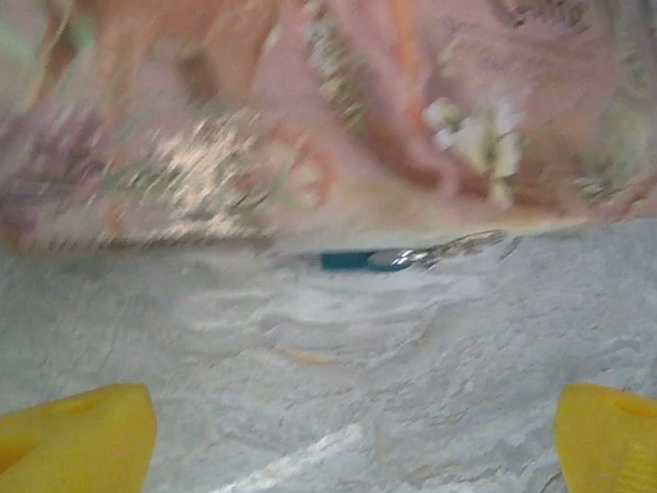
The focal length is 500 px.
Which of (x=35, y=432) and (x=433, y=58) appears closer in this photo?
(x=35, y=432)

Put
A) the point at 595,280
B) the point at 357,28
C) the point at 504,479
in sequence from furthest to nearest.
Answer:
1. the point at 595,280
2. the point at 504,479
3. the point at 357,28

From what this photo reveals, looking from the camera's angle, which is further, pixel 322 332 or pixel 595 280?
pixel 595 280

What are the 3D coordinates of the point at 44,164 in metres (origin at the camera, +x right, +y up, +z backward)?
(-0.045, 0.013, -0.079)

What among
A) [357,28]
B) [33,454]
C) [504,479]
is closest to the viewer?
[33,454]

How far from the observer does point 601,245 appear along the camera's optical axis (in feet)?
1.047

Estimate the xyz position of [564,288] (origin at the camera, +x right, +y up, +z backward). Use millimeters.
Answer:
(141, -25, -294)

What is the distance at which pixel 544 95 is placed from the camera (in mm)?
152

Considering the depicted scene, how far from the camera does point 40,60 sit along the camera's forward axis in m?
0.079

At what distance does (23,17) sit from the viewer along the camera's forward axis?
0.078 meters

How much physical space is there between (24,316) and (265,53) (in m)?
0.108

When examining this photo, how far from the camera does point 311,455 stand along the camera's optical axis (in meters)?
0.197

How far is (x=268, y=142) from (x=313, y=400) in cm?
12.7

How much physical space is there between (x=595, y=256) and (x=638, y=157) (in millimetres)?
150

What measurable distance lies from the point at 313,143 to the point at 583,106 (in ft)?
0.357

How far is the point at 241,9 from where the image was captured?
3.90 inches

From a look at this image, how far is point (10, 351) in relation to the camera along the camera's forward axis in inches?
5.81

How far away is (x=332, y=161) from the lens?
10.9 cm

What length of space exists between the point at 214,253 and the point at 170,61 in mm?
98

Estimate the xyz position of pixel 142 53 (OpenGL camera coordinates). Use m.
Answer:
(-0.033, 0.034, -0.088)

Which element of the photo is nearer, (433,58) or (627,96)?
(433,58)

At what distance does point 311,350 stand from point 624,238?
9.99 inches

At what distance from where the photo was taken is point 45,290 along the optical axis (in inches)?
6.02
